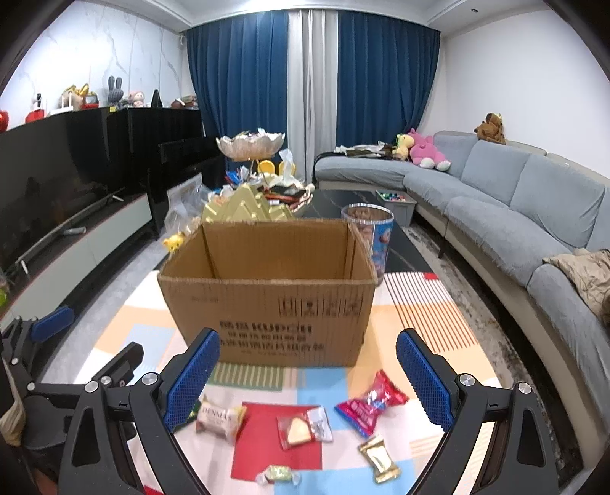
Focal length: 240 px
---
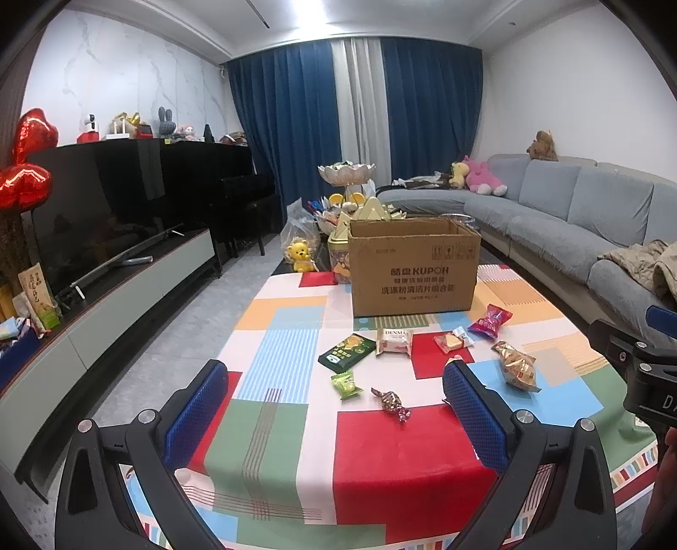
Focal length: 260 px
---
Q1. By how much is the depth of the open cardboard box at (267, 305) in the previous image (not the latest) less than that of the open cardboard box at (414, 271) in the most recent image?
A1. 199 millimeters

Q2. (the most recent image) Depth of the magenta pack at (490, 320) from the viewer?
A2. 377 millimeters

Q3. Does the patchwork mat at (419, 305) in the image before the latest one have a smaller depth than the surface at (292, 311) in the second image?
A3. yep

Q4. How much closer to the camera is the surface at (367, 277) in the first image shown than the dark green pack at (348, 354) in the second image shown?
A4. 125 millimeters

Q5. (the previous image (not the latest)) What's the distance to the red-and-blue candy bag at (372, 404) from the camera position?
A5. 219 millimeters

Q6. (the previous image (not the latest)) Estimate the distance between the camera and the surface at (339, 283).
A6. 212 millimeters

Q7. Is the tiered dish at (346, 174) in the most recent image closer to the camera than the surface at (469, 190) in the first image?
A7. yep

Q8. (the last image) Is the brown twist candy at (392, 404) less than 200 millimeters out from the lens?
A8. nope

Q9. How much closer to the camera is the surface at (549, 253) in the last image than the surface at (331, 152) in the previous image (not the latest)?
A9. 1315 millimeters

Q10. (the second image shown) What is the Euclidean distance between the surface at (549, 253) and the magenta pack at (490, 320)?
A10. 924 millimeters

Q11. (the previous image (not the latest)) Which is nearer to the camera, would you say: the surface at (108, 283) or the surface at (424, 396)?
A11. the surface at (424, 396)

